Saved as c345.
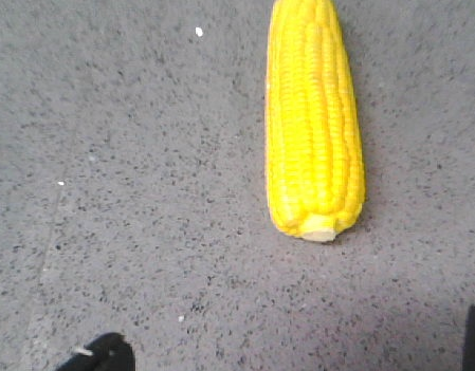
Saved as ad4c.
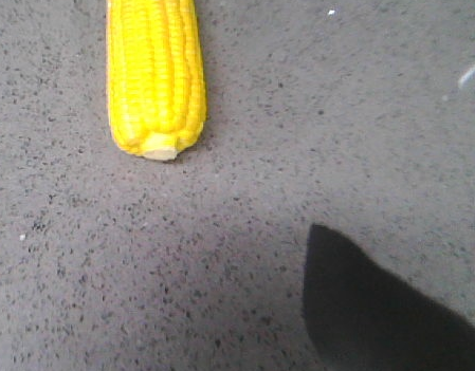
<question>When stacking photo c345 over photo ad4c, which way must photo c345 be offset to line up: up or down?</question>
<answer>Up</answer>
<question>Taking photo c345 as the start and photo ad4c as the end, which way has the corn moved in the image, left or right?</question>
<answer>Left</answer>
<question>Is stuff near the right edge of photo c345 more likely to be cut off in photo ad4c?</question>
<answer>No</answer>
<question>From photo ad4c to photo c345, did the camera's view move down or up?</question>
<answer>Up</answer>
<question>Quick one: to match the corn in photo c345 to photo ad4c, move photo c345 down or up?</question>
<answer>Up</answer>
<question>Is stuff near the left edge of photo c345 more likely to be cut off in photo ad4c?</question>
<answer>Yes</answer>
